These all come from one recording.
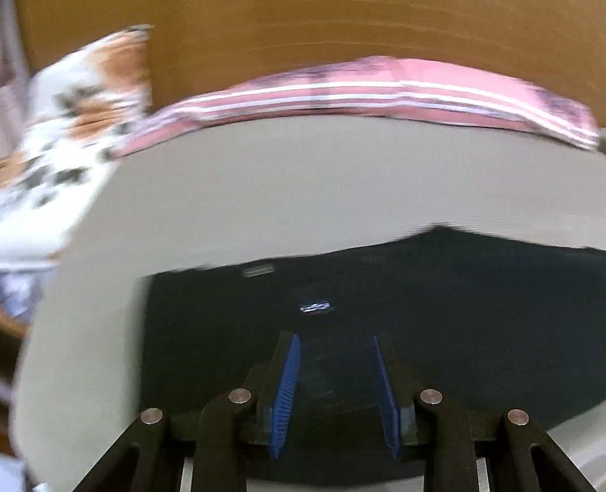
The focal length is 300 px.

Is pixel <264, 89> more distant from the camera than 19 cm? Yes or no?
Yes
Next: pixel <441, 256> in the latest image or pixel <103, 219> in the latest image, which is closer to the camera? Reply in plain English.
Of pixel <441, 256> in the latest image and pixel <103, 219> in the latest image, the camera is closer to pixel <441, 256> in the latest image.
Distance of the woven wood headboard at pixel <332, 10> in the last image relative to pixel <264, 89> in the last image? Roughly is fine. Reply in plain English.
Measured point to point, pixel <264, 89> in the last image and the woven wood headboard at pixel <332, 10> in the last image are 25 cm apart.
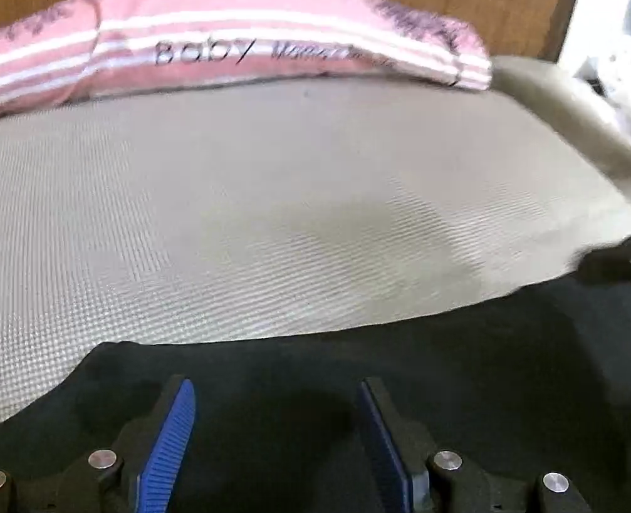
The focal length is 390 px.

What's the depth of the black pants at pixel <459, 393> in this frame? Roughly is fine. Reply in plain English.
In this image, the depth of the black pants at pixel <459, 393> is roughly 16 cm.
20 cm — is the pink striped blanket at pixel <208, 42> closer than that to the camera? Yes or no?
No
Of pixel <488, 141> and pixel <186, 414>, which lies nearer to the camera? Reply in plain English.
Of pixel <488, 141> and pixel <186, 414>, the lower depth value goes to pixel <186, 414>.
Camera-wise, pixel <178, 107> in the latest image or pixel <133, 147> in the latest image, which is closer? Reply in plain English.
Of pixel <178, 107> in the latest image and pixel <133, 147> in the latest image, the shallower in depth is pixel <133, 147> in the latest image.
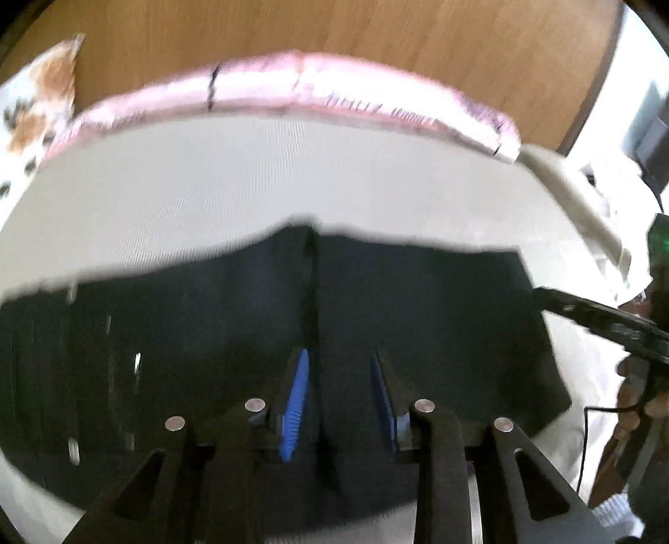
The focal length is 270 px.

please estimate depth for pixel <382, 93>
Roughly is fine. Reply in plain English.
The camera is separated from pixel <382, 93> by 38 cm.
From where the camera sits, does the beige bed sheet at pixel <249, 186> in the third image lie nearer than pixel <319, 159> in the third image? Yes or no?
Yes
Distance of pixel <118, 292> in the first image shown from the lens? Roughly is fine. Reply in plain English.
The camera sees pixel <118, 292> in the first image shown at a depth of 31 cm.
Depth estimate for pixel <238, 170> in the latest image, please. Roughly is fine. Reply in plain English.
The camera is separated from pixel <238, 170> in the latest image by 28 cm.
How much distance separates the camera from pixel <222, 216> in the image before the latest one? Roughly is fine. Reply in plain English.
From the lens, pixel <222, 216> in the image before the latest one is about 23 cm away.
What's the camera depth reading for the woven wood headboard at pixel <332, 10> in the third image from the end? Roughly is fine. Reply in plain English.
The estimated depth of the woven wood headboard at pixel <332, 10> in the third image from the end from the camera is 47 cm.
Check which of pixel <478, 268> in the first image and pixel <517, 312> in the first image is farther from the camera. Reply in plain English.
Of pixel <478, 268> in the first image and pixel <517, 312> in the first image, the one farther from the camera is pixel <478, 268> in the first image.
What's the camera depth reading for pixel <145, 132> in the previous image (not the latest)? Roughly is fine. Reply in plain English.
Pixel <145, 132> in the previous image (not the latest) sits 27 cm from the camera.
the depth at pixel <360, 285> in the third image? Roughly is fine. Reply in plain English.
Pixel <360, 285> in the third image is at a depth of 21 cm.
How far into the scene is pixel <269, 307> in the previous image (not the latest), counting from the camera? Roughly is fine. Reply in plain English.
The photo places pixel <269, 307> in the previous image (not the latest) at a depth of 19 cm.
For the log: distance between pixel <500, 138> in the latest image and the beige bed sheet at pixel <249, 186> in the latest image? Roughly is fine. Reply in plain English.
Pixel <500, 138> in the latest image and the beige bed sheet at pixel <249, 186> in the latest image sit about 55 cm from each other.
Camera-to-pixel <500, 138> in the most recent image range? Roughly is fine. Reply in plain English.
The estimated depth of pixel <500, 138> in the most recent image from the camera is 47 cm.
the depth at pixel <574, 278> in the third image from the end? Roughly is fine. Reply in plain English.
Judging by eye, pixel <574, 278> in the third image from the end is 25 cm from the camera.
